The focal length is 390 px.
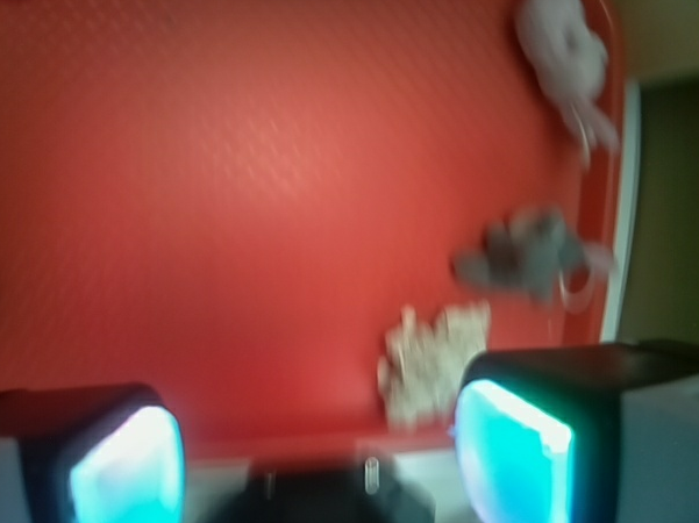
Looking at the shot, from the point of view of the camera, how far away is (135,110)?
18.8 centimetres

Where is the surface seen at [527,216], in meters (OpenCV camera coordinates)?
(0.110, -0.028, 0.241)

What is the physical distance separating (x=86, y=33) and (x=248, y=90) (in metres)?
0.09

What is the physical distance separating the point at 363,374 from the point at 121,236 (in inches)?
6.27

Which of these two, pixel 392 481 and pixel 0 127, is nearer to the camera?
pixel 0 127

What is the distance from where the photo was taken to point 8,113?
17.1 cm

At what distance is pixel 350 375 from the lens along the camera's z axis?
0.23 metres

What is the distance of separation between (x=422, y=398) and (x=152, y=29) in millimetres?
252

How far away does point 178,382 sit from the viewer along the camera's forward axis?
8.18 inches

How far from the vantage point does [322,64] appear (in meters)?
0.21

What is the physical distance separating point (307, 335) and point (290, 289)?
29 mm

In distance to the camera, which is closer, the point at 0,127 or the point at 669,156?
the point at 0,127

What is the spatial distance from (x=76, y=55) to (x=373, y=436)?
269mm

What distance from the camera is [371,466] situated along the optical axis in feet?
0.76

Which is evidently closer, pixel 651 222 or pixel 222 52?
pixel 222 52

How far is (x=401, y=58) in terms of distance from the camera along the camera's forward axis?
0.22m

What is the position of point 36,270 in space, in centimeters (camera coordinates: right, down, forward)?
(-16.3, 0.4, 18.2)

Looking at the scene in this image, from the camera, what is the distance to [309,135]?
212 millimetres

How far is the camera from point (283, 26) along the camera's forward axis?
20.2cm

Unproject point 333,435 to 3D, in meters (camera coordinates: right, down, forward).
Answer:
(-0.010, 0.106, 0.230)

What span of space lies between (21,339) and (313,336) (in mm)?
160
